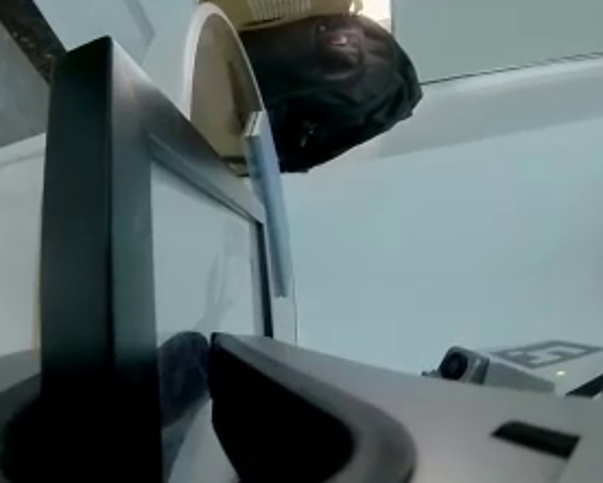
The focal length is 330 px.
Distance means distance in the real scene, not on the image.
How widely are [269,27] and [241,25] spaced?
0.197 feet

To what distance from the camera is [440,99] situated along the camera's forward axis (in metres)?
0.972

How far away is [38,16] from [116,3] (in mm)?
177

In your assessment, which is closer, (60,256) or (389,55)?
(60,256)

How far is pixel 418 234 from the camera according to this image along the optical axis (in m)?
1.178

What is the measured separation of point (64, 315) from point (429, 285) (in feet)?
3.954

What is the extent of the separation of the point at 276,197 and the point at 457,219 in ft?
2.956

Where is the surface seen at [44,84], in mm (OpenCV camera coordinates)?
(-548, -345, 520)

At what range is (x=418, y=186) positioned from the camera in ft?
3.252

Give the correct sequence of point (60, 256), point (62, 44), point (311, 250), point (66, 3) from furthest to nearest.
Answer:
point (311, 250) → point (62, 44) → point (66, 3) → point (60, 256)

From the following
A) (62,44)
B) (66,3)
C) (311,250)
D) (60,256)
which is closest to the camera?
(60,256)

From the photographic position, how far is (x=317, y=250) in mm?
1133

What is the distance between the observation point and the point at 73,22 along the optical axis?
429mm

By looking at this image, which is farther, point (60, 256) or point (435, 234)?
point (435, 234)

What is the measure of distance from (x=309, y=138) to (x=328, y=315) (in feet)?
2.227

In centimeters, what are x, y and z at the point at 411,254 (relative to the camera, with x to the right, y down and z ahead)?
(37.2, 4.8, 119.3)

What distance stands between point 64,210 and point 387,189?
3.210 ft

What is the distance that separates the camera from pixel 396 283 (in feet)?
3.952

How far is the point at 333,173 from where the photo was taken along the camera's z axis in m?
0.892

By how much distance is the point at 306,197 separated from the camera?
98.1 cm

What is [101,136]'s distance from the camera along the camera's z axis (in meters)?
0.060

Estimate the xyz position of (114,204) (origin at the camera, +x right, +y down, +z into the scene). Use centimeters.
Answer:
(-3.9, -0.7, 6.3)

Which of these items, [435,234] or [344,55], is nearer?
[344,55]
